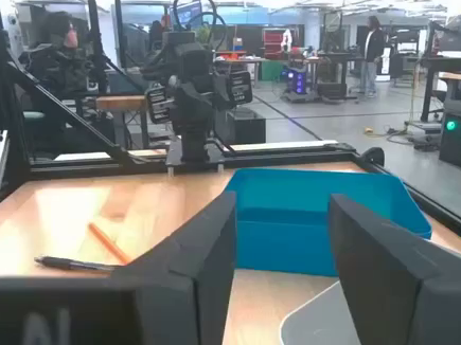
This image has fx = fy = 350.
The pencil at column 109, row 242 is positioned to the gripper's left.
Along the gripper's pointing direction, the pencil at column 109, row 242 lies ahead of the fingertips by 12.2 in.
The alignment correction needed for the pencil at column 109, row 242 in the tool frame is 8.3 in left and 9.0 in down.
